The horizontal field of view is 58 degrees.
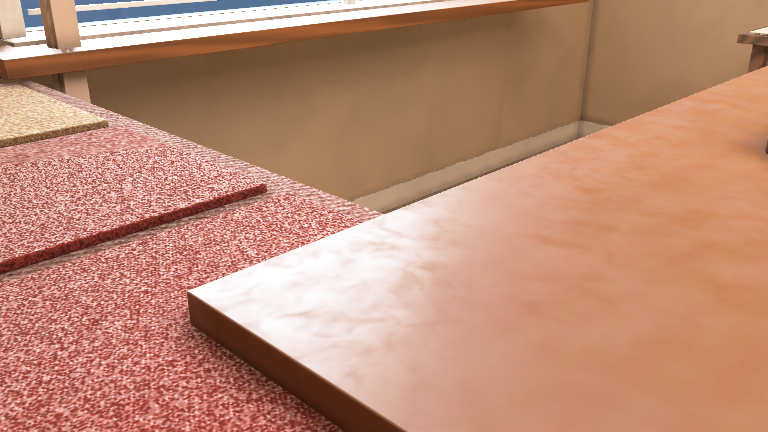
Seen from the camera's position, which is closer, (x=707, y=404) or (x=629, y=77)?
(x=707, y=404)

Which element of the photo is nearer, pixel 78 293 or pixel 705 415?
pixel 705 415

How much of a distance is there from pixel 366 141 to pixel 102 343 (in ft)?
6.845

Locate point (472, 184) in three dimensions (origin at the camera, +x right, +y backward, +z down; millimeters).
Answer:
(93, -729, -33)

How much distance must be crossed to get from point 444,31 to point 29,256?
2.263 metres

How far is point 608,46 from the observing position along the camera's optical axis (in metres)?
3.451

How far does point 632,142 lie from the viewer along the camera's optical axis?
874mm

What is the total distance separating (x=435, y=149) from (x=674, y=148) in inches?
79.49

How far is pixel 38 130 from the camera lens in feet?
3.331

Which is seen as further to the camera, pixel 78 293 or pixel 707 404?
pixel 78 293

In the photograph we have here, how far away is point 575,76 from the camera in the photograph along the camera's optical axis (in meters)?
3.515

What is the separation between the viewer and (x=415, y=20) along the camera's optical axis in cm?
212.4

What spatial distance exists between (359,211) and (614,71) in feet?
9.948

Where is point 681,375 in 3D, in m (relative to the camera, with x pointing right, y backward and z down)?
(0.180, -0.419, 0.096)

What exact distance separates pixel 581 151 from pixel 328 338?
1.629 ft

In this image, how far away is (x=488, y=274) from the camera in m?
0.540

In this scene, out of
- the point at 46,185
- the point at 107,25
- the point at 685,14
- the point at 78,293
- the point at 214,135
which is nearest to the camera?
the point at 78,293

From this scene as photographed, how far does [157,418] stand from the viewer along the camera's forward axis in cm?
42.3

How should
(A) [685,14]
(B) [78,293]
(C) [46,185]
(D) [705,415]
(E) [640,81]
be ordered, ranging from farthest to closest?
(E) [640,81] → (A) [685,14] → (C) [46,185] → (B) [78,293] → (D) [705,415]

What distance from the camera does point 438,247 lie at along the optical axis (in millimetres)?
585

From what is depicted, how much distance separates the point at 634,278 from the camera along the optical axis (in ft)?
1.756

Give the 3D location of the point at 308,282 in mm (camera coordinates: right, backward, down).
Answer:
(-57, -527, 50)

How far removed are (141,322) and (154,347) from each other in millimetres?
39
